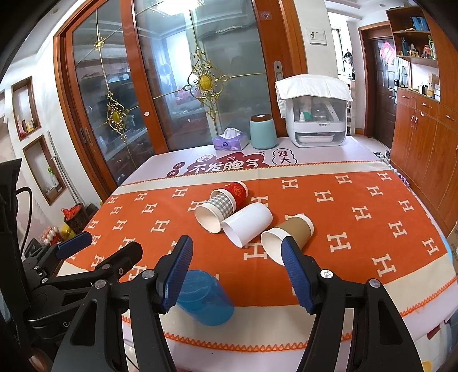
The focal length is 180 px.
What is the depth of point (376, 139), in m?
2.26
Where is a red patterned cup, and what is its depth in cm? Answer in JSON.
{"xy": [236, 190], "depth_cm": 41.4}
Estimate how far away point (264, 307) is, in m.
0.24
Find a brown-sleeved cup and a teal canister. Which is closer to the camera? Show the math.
Brown-sleeved cup: at (299, 227), depth ≈ 28.9 cm
Teal canister: at (263, 133), depth ≈ 66.7 cm
Depths: 28.9 < 66.7
Closer to the camera: brown-sleeved cup
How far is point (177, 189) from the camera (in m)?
0.57
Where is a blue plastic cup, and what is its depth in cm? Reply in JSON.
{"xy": [202, 297], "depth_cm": 17.8}
